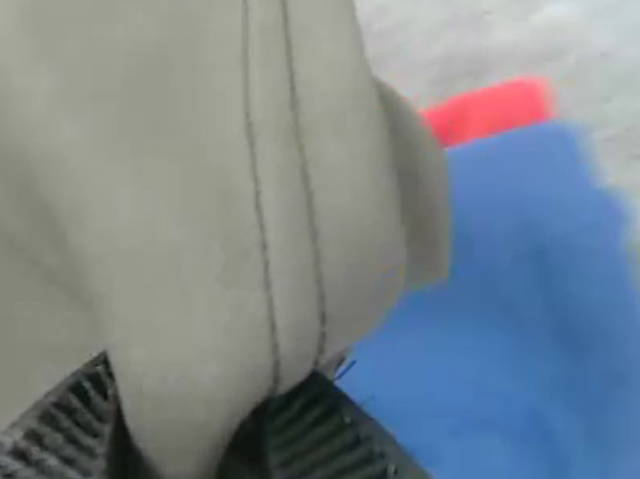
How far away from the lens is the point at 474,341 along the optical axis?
9.75 inches

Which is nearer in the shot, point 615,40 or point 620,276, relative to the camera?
point 620,276

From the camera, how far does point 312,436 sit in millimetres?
121

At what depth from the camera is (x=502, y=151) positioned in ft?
0.859

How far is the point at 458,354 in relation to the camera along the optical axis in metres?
0.247

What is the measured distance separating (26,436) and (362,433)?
0.056 meters

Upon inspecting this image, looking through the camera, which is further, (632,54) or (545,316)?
(632,54)

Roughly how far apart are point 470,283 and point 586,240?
0.041m

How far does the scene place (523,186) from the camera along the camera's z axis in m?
0.258

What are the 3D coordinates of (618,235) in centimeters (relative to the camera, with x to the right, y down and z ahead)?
(9.9, -0.1, 25.7)

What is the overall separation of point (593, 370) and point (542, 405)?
0.065 feet

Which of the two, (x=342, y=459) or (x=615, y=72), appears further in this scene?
(x=615, y=72)

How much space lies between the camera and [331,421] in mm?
124

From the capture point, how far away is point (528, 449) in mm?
240

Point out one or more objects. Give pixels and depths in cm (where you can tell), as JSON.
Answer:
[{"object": "blue shirt", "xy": [531, 360], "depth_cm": 24.6}, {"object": "olive shirt", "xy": [102, 170]}]

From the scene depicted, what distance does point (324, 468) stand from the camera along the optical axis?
0.114 m

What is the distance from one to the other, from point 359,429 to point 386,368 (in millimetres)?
127

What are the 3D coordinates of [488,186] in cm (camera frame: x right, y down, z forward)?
(5.8, -1.8, 25.8)
